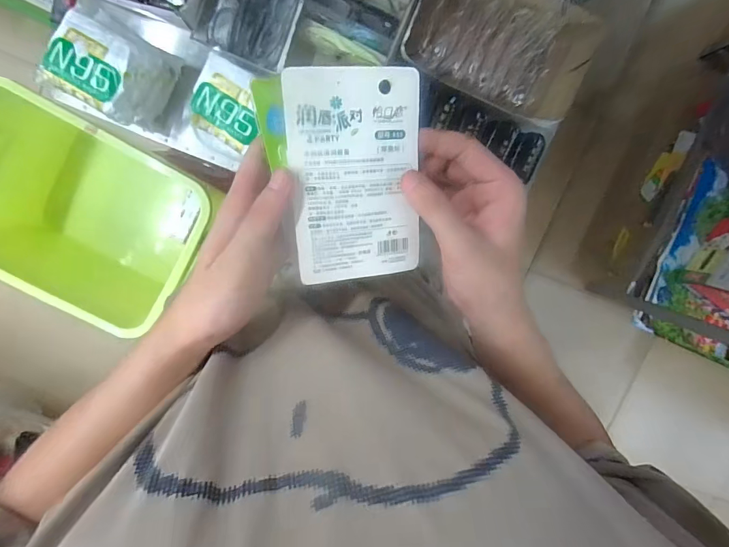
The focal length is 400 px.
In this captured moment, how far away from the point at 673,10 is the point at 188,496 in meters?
1.814

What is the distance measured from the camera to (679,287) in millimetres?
1259

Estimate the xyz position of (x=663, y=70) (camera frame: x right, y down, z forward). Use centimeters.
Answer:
(96.6, -65.6, 122.5)

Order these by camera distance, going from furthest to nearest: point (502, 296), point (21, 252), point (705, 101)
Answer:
point (705, 101)
point (21, 252)
point (502, 296)

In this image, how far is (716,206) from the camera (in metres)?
1.216

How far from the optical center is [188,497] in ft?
0.658

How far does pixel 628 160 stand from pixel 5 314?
227.5 cm

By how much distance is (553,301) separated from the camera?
1.527m

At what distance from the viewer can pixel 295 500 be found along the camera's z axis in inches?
7.89

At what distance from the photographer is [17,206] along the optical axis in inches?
37.88

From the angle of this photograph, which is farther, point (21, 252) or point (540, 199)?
point (540, 199)

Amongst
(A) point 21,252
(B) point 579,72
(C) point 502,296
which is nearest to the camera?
(C) point 502,296

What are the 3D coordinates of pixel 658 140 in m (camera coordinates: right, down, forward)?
(0.976, -0.442, 1.266)

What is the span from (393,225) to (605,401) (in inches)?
65.07

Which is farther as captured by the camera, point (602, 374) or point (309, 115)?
point (602, 374)

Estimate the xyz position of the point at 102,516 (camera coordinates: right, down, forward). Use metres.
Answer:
(-0.126, 0.117, 0.203)

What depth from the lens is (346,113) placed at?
0.809 ft

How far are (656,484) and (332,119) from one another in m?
0.355

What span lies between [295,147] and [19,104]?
0.973 metres

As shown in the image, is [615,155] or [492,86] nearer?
[492,86]

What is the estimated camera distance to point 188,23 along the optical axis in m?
0.597

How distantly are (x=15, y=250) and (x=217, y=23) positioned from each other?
794 mm

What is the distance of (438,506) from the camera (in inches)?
7.44
